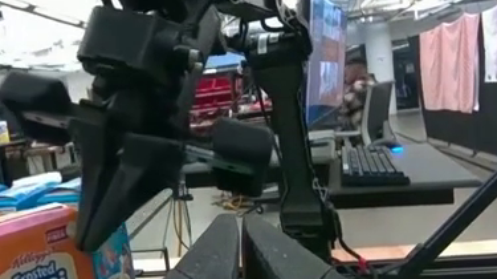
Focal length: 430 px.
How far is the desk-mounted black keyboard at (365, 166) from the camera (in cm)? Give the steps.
Physical size ≈ 14.3 cm
Edges: (342, 166), (396, 166)
Apparent size = 396 − 342 = 54 px
Depth = focal length × physical size / apparent size = 430 × 14.3 / 54 = 113.9 cm
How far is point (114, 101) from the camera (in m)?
0.276
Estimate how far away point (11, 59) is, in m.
5.174
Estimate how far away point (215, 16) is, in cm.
34.7
